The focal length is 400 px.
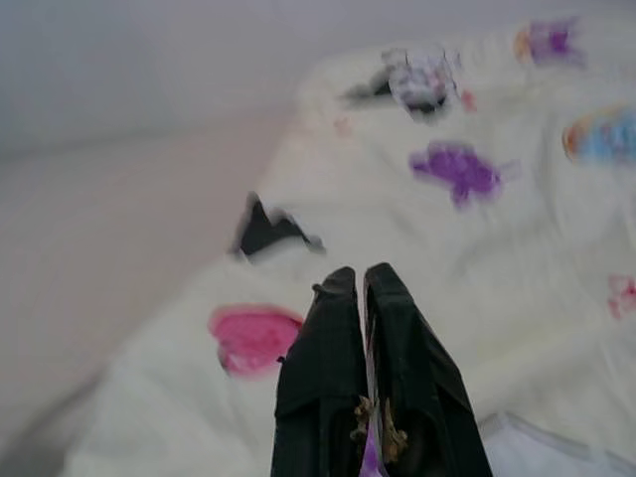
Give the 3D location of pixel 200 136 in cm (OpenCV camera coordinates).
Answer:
(-26.5, -22.0, 90.8)

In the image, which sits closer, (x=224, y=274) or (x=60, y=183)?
(x=224, y=274)

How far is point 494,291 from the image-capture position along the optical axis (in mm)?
300

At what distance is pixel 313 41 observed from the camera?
84.6 cm

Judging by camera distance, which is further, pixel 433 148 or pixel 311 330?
pixel 433 148

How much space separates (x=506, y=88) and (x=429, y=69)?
15.5 centimetres

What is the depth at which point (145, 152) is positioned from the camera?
3.024 ft

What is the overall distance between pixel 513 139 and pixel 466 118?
85mm

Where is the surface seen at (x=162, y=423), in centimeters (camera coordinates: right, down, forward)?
(-10.4, 12.7, 26.9)

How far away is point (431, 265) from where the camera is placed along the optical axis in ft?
1.10

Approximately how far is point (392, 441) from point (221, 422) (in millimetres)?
225

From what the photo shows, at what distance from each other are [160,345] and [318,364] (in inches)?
11.07

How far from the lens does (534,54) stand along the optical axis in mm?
641

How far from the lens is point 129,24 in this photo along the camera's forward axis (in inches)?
35.42

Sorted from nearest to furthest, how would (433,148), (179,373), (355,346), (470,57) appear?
(355,346) < (179,373) < (433,148) < (470,57)

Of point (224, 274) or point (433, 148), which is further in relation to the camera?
point (433, 148)

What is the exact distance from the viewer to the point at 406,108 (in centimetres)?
59.8

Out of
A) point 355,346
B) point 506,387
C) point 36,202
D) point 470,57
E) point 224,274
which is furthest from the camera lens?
point 36,202

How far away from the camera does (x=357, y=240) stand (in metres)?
0.38

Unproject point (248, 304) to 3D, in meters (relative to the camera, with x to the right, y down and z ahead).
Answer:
(-0.058, 0.060, 0.342)

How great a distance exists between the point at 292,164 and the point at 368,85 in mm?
264

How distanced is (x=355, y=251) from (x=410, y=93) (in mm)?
385

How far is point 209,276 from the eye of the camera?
0.38m
